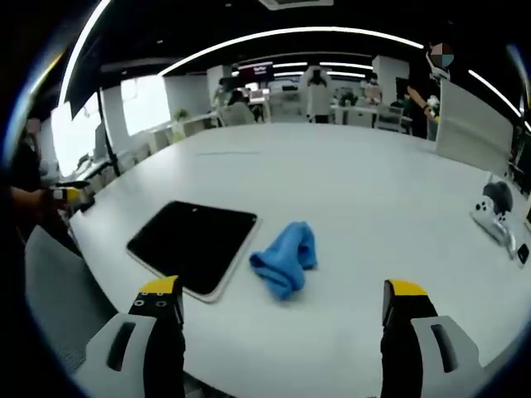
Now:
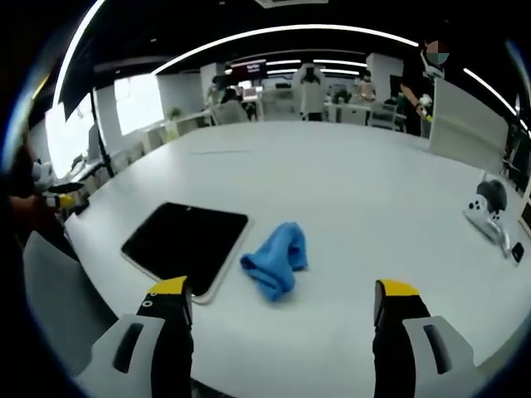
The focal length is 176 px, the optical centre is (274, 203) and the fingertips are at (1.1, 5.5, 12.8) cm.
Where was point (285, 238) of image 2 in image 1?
[295, 237]
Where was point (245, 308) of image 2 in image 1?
[252, 307]
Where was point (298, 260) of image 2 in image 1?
[307, 259]
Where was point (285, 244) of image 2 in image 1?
[295, 243]
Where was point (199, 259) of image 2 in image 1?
[206, 257]
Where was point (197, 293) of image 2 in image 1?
[203, 291]
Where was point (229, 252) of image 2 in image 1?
[237, 250]
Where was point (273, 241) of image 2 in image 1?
[282, 240]
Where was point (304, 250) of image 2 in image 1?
[314, 249]
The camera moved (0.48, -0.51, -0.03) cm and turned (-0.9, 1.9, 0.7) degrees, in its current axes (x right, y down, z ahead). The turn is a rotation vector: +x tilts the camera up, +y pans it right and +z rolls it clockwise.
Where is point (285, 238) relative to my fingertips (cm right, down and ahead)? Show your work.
Same point in image 1: (295, 237)
Lens distortion: small
With the camera's turn undone = (295, 237) rotated by (0.9, -1.9, -0.7) degrees = (289, 234)
Shift in x = 289 − 285 = 4 px, too small to triangulate
Estimated depth ≈ 21.8 cm
Right of the camera ≈ 1.4 cm
Down from the camera ≈ 4.5 cm
Offset = (right, down, depth) − fingertips = (1.4, 4.5, 21.8) − (1.1, 5.5, 12.8) = (0.3, -1.0, 9.0) cm
Would closing now pinch that exact spot? no
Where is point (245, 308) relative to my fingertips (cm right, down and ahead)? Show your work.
Same point in image 1: (252, 307)
Lens distortion: too large to triangulate
Estimated depth ≈ 16.6 cm
Right of the camera ≈ -3.3 cm
Down from the camera ≈ 11.7 cm
Offset = (right, down, depth) − fingertips = (-3.3, 11.7, 16.6) − (1.1, 5.5, 12.8) = (-4.4, 6.2, 3.8) cm
Would closing now pinch that exact spot? no
